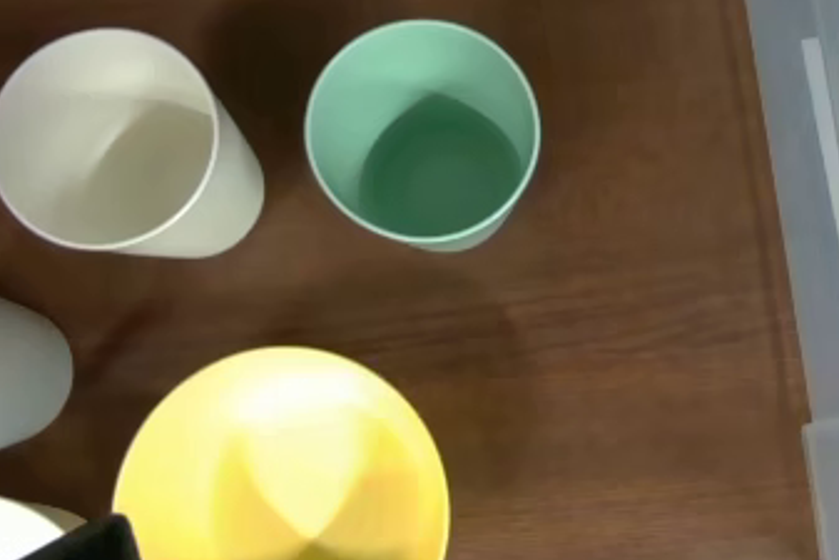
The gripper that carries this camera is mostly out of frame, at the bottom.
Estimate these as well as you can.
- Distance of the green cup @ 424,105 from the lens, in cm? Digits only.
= 33.3
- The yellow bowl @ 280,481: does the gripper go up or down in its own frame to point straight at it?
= down
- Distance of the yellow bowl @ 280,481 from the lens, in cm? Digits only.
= 33.1
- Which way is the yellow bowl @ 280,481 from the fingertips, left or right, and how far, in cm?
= left by 10.7
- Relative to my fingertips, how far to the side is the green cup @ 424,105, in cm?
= left by 4.8
